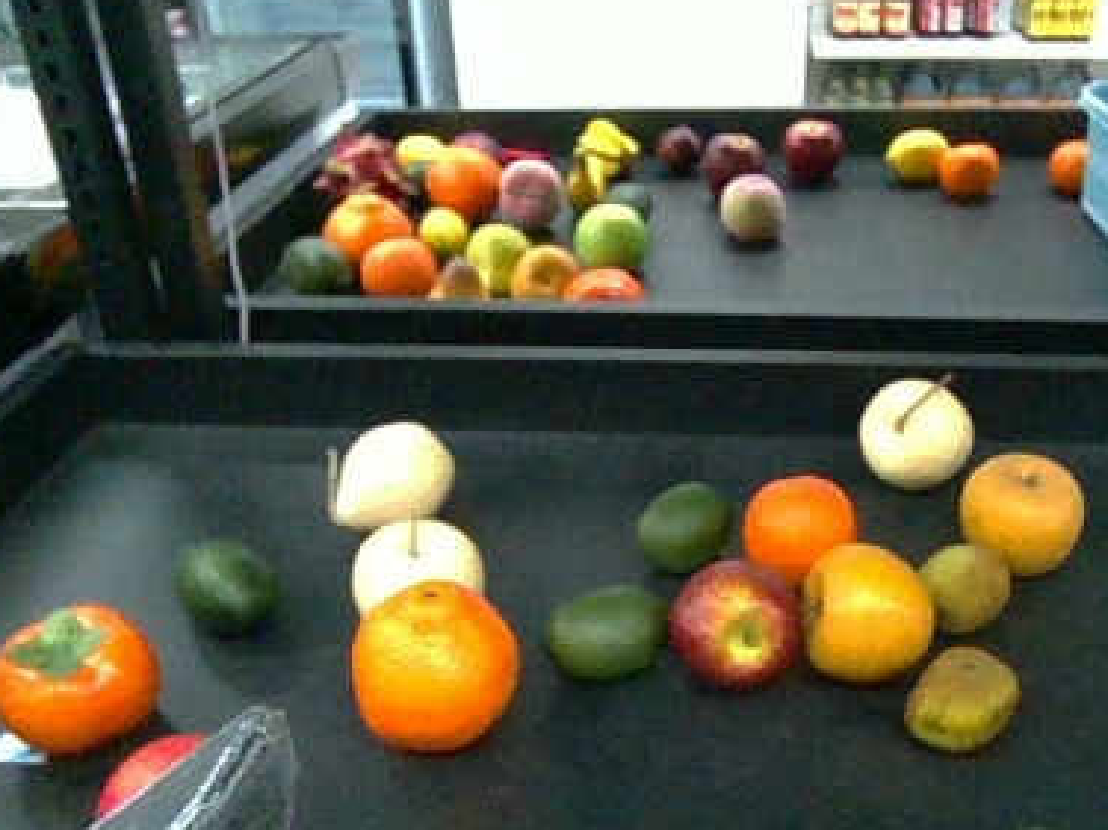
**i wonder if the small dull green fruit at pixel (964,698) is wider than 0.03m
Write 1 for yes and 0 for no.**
1

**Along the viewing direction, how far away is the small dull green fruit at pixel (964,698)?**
about 0.688m

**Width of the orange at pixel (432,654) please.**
about 0.094m

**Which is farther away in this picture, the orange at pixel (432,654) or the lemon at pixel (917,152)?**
the lemon

